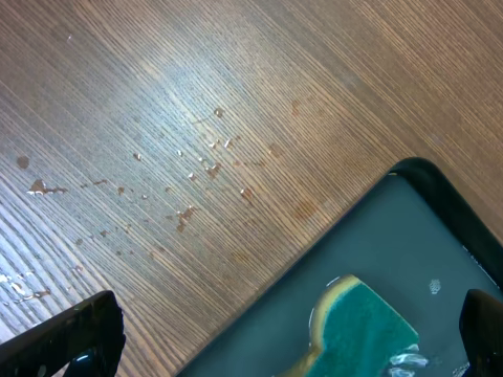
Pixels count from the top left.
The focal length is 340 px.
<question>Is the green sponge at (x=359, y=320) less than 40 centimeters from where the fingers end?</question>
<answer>Yes</answer>
